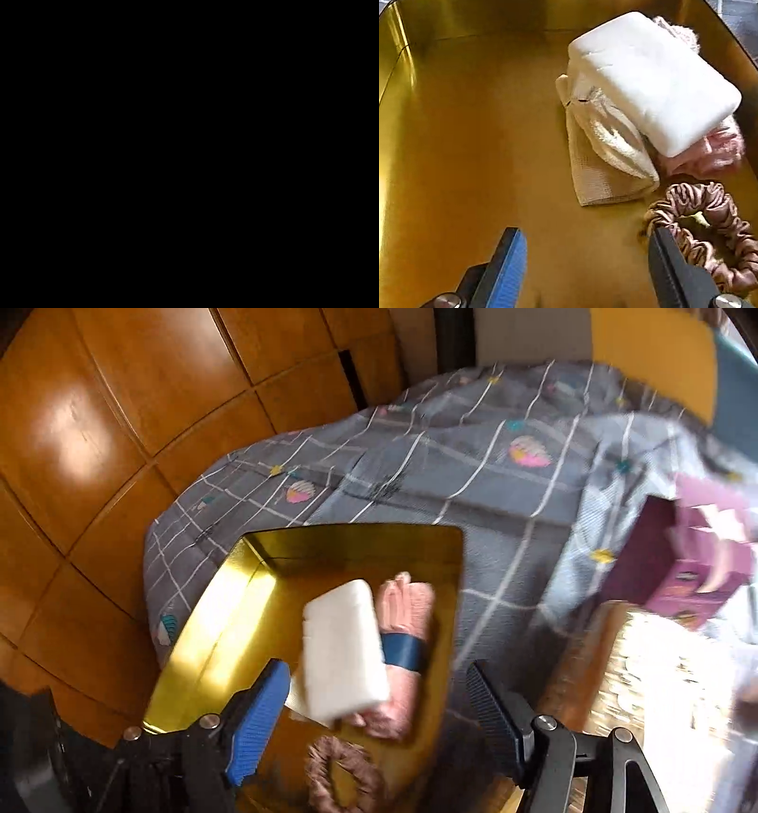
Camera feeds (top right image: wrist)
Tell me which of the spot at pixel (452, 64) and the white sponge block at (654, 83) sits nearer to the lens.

white sponge block at (654, 83)

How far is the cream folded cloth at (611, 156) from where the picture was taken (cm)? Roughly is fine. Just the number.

18

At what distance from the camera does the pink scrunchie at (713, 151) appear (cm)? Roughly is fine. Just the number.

19

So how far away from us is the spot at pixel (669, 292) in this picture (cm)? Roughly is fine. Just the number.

9

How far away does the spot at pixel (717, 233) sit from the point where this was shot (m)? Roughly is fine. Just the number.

0.18

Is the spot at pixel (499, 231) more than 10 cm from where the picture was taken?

Yes.

